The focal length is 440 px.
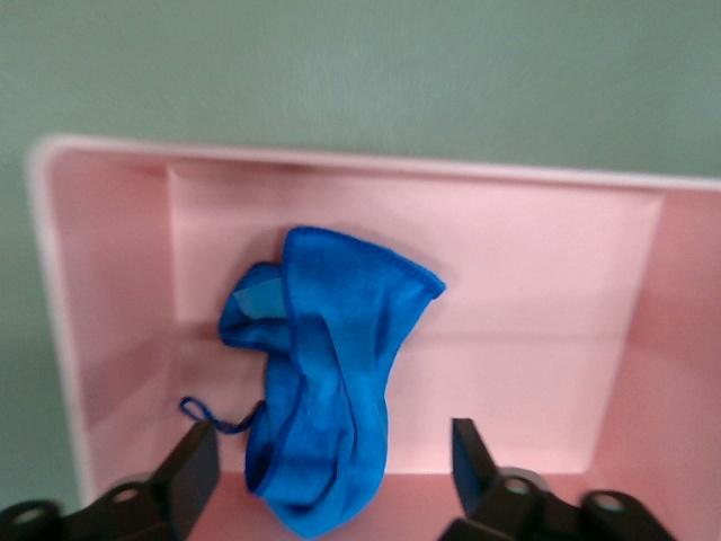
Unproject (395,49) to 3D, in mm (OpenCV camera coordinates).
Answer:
(18, -120, 233)

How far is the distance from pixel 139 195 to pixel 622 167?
274 millimetres

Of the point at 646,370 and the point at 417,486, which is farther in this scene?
the point at 417,486

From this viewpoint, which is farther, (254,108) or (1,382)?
(1,382)

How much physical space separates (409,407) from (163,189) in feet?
0.688

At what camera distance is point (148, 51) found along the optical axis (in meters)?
0.226

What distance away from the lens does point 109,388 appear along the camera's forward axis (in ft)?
0.667

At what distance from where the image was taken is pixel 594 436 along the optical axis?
320 millimetres

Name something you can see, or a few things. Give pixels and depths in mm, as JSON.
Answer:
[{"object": "rag", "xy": [332, 351], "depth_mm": 249}]

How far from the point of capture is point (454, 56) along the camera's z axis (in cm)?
23.6

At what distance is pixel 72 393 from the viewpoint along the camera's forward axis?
17.9 centimetres

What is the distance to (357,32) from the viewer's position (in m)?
0.230

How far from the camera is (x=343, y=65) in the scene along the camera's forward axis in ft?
0.768

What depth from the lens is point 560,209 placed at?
0.266m

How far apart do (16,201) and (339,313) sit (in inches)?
7.70

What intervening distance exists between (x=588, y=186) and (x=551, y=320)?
0.089 m

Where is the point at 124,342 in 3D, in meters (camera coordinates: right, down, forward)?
(-0.118, 0.035, 0.215)

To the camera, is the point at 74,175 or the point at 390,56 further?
the point at 390,56
